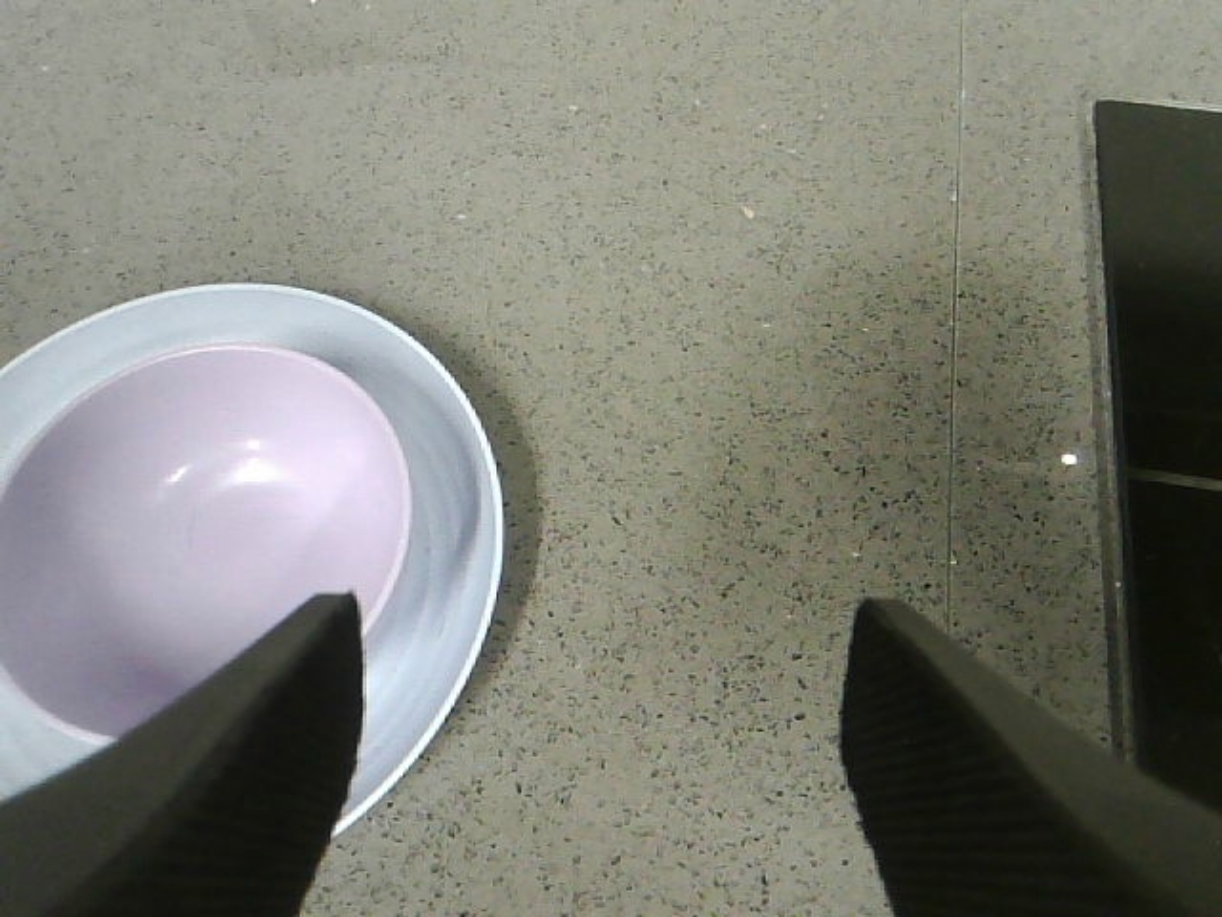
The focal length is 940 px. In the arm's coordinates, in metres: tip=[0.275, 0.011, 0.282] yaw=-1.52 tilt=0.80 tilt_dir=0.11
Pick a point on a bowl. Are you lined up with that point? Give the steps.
Bowl: at (218, 486)
Going straight down, the gripper lands at: (637, 786)
Offset right in the picture ≈ -0.154 m
Offset up in the picture ≈ 0.103 m
Picture right, in the arm's axes = (cos(yaw), sin(yaw)) = (cos(-1.52), sin(-1.52)) = (0.051, -0.999)
Picture up, in the arm's axes = (-sin(yaw), cos(yaw)) = (0.999, 0.051)
Move = offset right × picture right + offset up × picture up = -0.154 × (0.051, -0.999) + 0.103 × (0.999, 0.051) = (0.095, 0.159) m
Goal = tip + move = (0.275, 0.011) + (0.095, 0.159) = (0.370, 0.170) m
Length of the move = √(0.095² + 0.159²) = 0.185 m
Lined up (within 0.02 m)? 0.185 ≥ 0.02, so no
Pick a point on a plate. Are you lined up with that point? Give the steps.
Plate: at (422, 648)
Going straight down, the gripper lands at: (637, 786)
Offset right in the picture ≈ -0.073 m
Offset up in the picture ≈ 0.044 m
Picture right, in the arm's axes = (cos(yaw), sin(yaw)) = (cos(-1.52), sin(-1.52)) = (0.051, -0.999)
Picture up, in the arm's axes = (-sin(yaw), cos(yaw)) = (0.999, 0.051)
Move = offset right × picture right + offset up × picture up = -0.073 × (0.051, -0.999) + 0.044 × (0.999, 0.051) = (0.040, 0.075) m
Goal = tip + move = (0.275, 0.011) + (0.040, 0.075) = (0.315, 0.086) m
Length of the move = √(0.040² + 0.075²) = 0.085 m
Lined up (within 0.02 m)? 0.085 ≥ 0.02, so no
